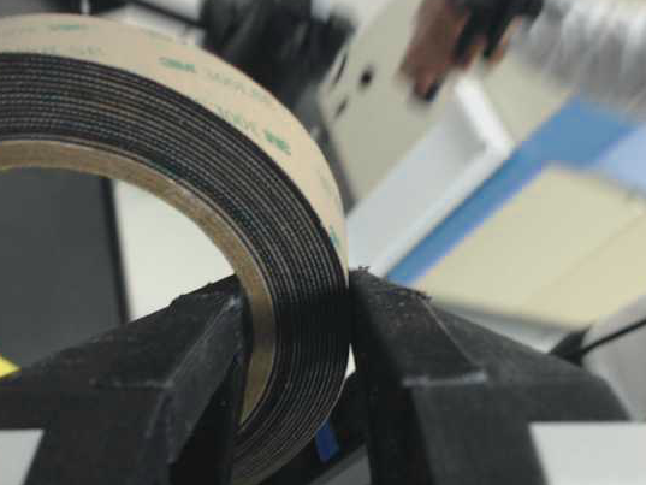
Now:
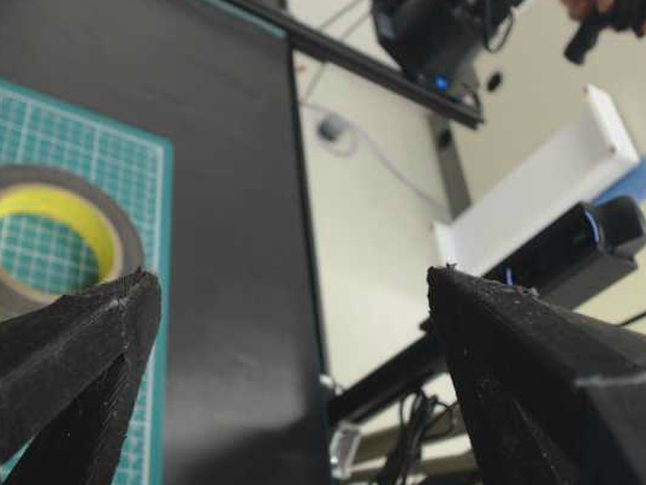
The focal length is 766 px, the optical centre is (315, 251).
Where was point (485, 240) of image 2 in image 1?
[371, 244]
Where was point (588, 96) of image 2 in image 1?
[455, 96]
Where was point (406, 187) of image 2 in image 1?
hidden
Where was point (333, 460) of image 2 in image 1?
out of view
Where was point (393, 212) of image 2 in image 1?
hidden
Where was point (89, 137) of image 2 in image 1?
out of view
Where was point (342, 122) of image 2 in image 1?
hidden
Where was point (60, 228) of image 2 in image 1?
out of view
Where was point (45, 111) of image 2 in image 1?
out of view
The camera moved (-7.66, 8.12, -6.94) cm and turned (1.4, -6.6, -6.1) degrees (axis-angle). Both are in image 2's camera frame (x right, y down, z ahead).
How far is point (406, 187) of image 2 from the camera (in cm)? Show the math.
Same point in image 1: hidden, so can't triangulate
Depth by eye ≈ 216.3 cm
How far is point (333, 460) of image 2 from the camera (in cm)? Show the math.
Same point in image 1: out of view, so can't triangulate
Depth by eye ≈ 52.1 cm
